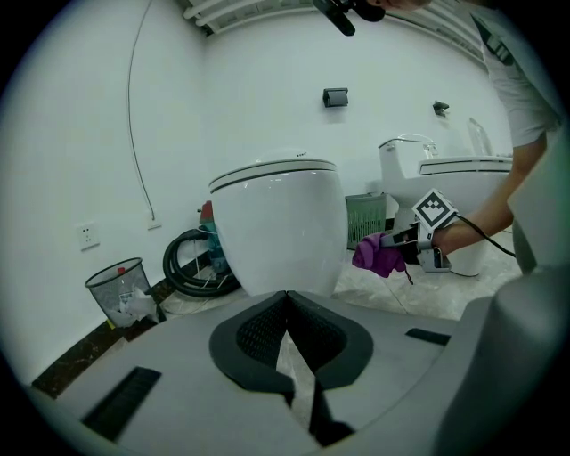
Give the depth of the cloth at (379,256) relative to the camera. I'd say 30.0 cm.
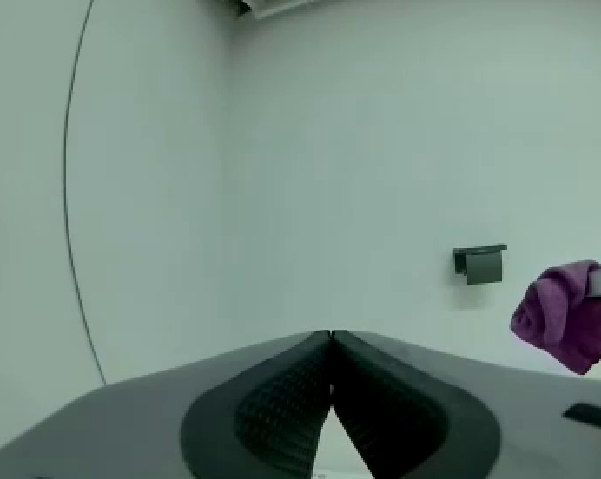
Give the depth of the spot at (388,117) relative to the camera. I'd say 104.8 cm.
